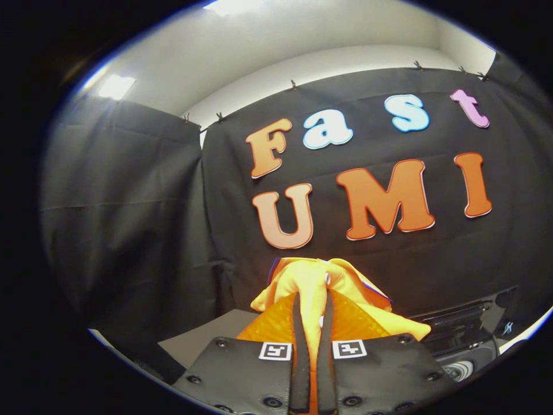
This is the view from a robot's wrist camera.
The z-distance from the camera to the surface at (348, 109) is 74.8 cm.
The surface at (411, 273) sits 56.4 cm from the camera.
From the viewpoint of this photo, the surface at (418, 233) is 56.1 cm away.
